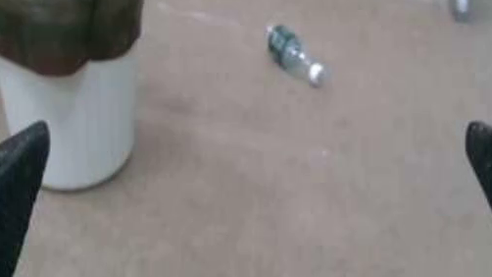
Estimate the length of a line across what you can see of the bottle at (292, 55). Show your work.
Actual size ≈ 16.3 cm
Edges: (266, 29), (320, 83)
Size in pixels = √((320 − 266)² + (83 − 29)²) = 76 px
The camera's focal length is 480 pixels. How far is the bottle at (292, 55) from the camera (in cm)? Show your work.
Distance = focal length × actual size / size in pixels = 480 × 16.3 / 76 = 102.9 cm
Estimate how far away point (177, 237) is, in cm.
67.2
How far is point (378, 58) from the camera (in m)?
1.13
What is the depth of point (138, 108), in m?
0.92
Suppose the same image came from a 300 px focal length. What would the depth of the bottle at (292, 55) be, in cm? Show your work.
Distance = focal length × actual size / size in pixels = 300 × 16.3 / 76 = 64.3 cm
